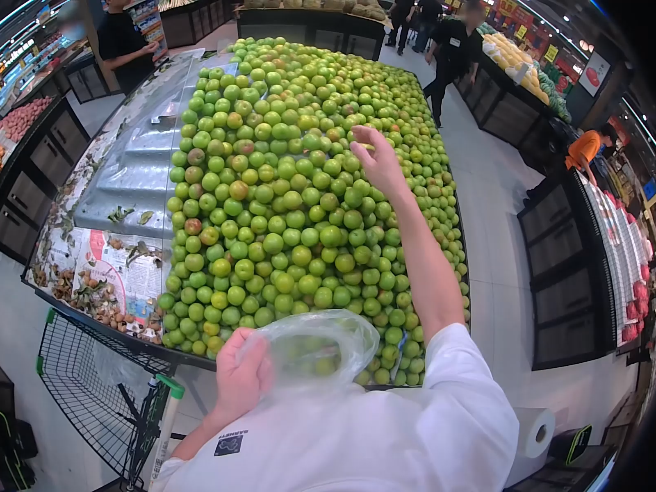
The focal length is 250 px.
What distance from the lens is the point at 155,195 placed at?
53.8 centimetres

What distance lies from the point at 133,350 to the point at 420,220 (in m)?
1.17

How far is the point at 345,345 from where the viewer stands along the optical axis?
0.37 meters

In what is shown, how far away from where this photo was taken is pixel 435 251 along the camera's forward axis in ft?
1.25

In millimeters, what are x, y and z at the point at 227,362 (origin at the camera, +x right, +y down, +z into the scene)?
(-123, 148, 275)

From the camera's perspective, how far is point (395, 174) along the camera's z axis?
391 millimetres

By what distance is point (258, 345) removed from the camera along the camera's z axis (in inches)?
11.31

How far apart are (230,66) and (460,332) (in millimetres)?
767

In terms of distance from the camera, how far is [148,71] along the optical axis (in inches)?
44.51

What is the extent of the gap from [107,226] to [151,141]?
280 mm

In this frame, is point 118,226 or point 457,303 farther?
point 118,226

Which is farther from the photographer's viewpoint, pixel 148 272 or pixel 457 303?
pixel 148 272

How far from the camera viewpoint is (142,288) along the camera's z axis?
20.12 inches

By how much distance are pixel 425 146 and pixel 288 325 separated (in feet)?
2.60

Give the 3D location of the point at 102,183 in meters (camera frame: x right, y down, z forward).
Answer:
(-0.660, -0.198, 0.507)

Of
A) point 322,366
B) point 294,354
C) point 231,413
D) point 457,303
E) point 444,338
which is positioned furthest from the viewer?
point 294,354

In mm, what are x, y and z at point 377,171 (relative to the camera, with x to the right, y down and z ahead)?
(83, -122, 399)

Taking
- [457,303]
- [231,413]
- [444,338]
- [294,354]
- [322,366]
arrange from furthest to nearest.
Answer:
1. [294,354]
2. [322,366]
3. [457,303]
4. [444,338]
5. [231,413]

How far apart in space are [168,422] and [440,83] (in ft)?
10.52

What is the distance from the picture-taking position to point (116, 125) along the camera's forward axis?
76.0 cm

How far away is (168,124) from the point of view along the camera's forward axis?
1.747 feet

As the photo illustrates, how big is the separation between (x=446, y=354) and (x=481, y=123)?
12.879 ft
